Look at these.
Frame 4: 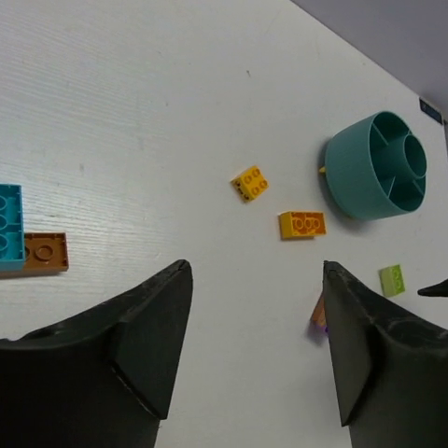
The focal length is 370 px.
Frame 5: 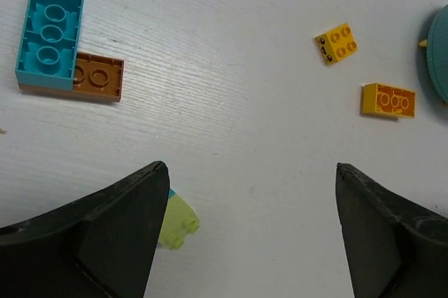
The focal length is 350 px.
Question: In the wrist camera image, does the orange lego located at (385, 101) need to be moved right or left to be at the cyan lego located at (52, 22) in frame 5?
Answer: left

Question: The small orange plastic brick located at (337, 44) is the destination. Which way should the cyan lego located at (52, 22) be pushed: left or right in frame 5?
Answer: right

